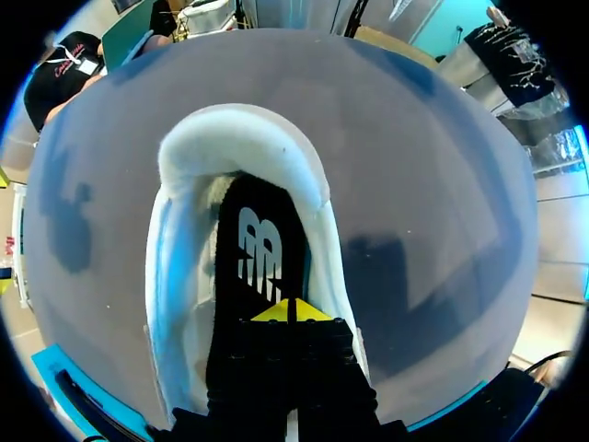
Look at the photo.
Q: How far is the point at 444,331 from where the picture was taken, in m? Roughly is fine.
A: About 0.17 m
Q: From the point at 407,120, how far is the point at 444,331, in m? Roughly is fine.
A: About 0.27 m
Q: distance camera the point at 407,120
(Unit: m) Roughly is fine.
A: About 0.17 m
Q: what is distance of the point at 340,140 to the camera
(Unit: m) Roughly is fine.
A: About 0.17 m
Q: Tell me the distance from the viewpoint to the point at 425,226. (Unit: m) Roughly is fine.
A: About 0.17 m
